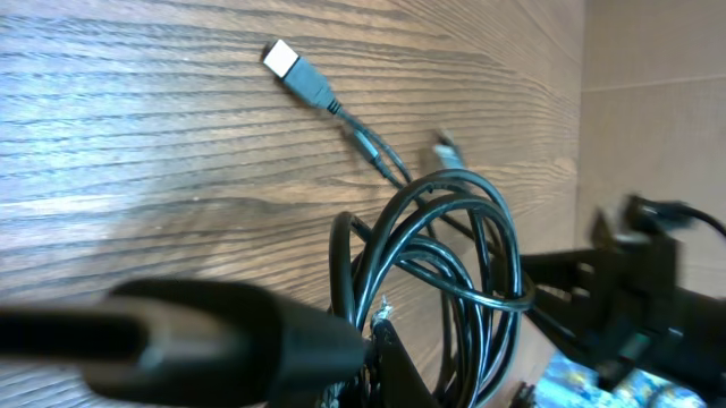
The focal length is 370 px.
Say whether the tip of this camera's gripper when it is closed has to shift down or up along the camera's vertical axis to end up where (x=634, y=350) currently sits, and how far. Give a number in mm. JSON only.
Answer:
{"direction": "down", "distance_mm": 50}

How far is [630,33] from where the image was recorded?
793 millimetres

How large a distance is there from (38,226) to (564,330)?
0.886ft

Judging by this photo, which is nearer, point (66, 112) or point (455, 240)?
point (66, 112)

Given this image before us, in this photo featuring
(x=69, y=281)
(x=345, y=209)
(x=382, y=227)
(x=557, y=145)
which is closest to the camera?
(x=382, y=227)

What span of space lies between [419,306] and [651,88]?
79.7 centimetres

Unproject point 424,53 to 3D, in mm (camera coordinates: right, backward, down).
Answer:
(50, -301, -124)

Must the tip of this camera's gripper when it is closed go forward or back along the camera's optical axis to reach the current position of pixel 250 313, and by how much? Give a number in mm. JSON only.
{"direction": "back", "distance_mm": 52}

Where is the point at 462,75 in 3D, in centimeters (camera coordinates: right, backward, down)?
(9.6, -35.9, -12.6)

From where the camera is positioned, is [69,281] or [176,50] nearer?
[69,281]

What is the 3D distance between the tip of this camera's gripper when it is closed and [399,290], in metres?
0.205

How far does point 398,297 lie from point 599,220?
176mm

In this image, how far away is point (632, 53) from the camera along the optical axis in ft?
2.599

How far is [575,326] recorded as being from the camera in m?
0.225

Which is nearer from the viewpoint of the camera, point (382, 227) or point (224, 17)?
point (382, 227)

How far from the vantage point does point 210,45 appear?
161 millimetres

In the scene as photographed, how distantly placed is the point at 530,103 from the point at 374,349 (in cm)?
55.4

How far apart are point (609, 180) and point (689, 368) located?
2.421 ft

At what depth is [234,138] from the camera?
0.173 meters

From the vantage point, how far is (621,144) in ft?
2.655

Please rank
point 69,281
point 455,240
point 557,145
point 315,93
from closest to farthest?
1. point 69,281
2. point 315,93
3. point 455,240
4. point 557,145

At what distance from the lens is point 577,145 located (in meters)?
0.857

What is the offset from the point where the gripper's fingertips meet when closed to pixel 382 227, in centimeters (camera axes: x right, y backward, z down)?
(0.6, -0.9, -2.7)

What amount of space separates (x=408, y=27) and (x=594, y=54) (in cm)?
76.9

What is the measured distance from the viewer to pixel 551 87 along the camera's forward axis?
639 millimetres

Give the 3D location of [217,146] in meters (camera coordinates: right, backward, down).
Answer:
(-0.066, -0.167, -0.026)

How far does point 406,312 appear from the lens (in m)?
0.306
